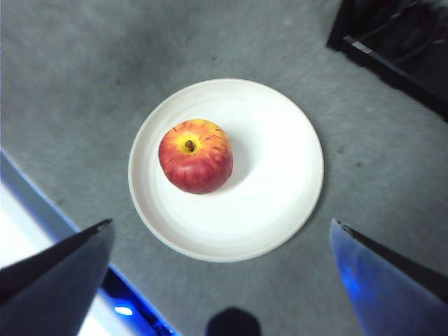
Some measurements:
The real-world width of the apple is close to 6.6 centimetres.
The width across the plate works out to 20.4 centimetres.
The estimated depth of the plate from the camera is 32.9 centimetres.
